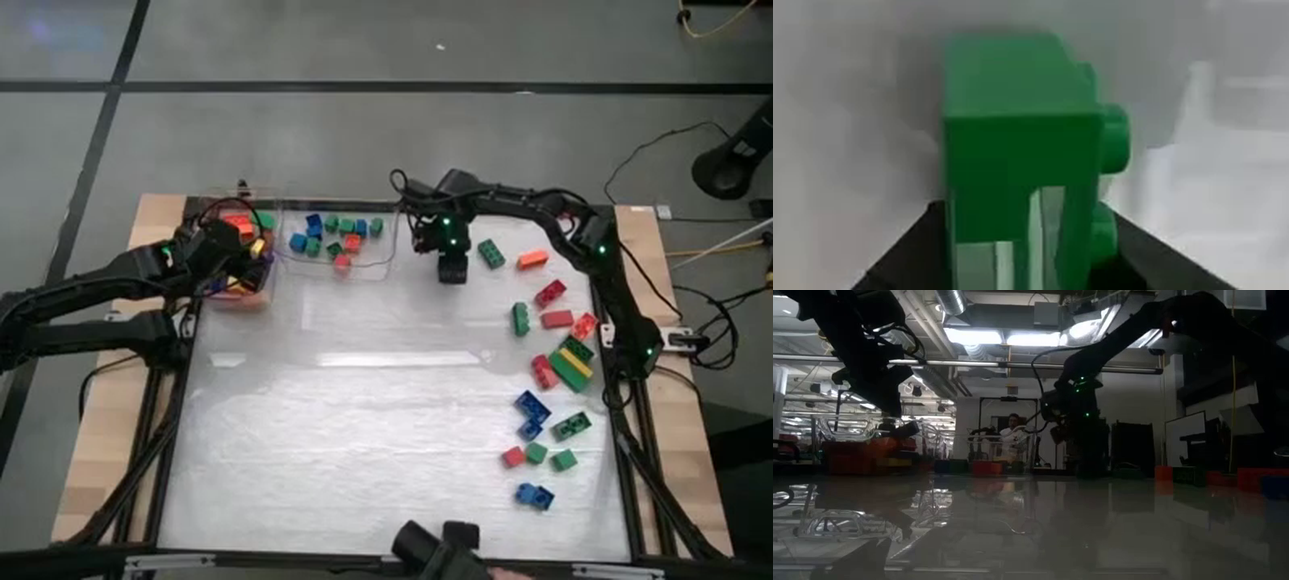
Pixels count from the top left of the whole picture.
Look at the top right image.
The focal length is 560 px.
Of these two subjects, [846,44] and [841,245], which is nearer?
[846,44]

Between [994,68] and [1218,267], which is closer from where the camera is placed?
[994,68]

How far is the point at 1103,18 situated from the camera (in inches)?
3.76

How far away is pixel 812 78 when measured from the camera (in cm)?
10.0

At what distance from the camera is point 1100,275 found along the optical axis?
3.28 inches

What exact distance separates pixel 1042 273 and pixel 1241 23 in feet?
0.174

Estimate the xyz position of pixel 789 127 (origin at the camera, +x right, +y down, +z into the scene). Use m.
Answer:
(-0.047, -0.003, 0.104)

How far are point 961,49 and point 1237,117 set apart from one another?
5.0cm

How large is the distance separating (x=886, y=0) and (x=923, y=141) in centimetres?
2.7

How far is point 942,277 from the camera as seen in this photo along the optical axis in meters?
0.075

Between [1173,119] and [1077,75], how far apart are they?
32mm

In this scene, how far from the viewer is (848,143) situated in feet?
0.346

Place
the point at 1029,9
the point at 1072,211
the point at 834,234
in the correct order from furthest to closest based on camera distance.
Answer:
the point at 834,234 → the point at 1029,9 → the point at 1072,211

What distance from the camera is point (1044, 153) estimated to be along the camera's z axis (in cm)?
6.8

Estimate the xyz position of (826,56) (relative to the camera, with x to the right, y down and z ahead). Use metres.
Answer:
(-0.037, -0.016, 0.098)

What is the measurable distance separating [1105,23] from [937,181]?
4.3 centimetres

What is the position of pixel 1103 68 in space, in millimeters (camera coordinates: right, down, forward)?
(12, -13, 100)

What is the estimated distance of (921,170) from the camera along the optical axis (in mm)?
109

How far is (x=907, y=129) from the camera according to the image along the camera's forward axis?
0.342ft

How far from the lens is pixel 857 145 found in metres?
0.106

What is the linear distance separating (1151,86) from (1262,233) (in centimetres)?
3.8

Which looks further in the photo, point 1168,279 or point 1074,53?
point 1074,53

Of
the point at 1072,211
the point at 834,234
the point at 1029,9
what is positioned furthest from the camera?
the point at 834,234
